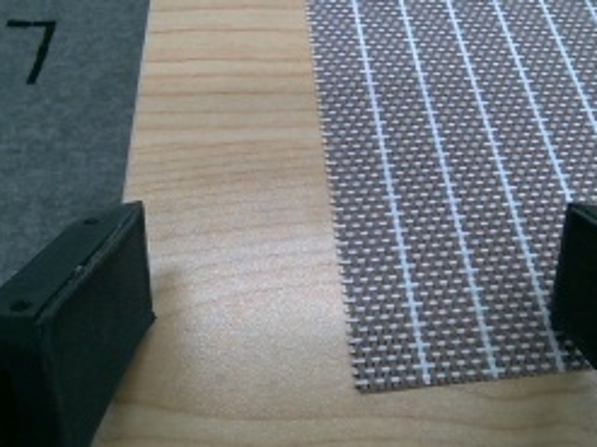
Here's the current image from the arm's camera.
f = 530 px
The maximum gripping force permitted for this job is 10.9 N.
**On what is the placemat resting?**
A light wooden surface

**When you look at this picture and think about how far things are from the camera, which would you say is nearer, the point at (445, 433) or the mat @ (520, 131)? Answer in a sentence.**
The point at (445, 433) is nearer.

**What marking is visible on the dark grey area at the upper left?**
It bears a black mark resembling the numeral 7.

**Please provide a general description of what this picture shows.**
The picture shows a woven placemat with pale stripes lying on a light wooden surface beside a dark grey area bearing a black mark, with two black gripper fingers at the edges.

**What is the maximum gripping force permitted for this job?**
The maximum permitted gripping force is 10.9 N.

